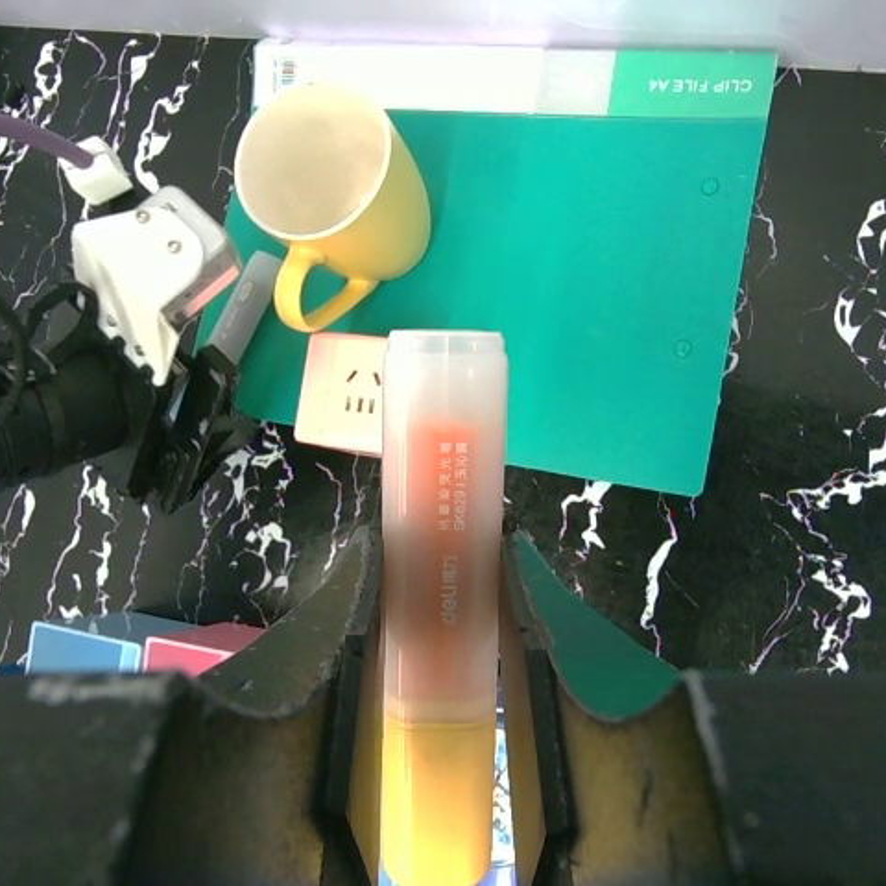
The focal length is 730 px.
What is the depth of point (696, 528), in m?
0.381
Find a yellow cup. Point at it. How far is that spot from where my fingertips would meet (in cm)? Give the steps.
Where the fingertips would meet: at (447, 545), depth ≈ 14.9 cm
Yellow cup: at (327, 176), depth ≈ 39.3 cm
Forward = object depth − fingertip depth = 39.3 − 14.9 = 24.4 cm
Right of the fingertips ≈ -6.8 cm
Down from the fingertips ≈ -16.9 cm
Straight-line distance = √(forward² + right² + down²) = √(24.4² + (-6.8)² + (-16.9)²) = 30.5 cm
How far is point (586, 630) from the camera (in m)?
0.092
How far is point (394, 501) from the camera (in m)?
0.139
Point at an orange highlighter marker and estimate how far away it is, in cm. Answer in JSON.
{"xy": [442, 377], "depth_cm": 13.5}
